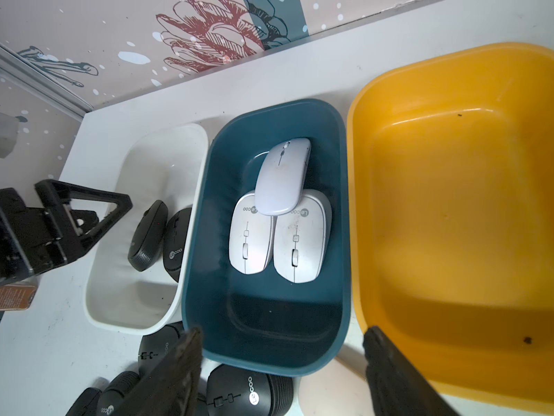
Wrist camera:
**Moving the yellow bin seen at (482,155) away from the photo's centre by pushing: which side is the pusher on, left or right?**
Left.

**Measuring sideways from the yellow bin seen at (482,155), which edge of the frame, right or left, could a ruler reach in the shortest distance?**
Right.

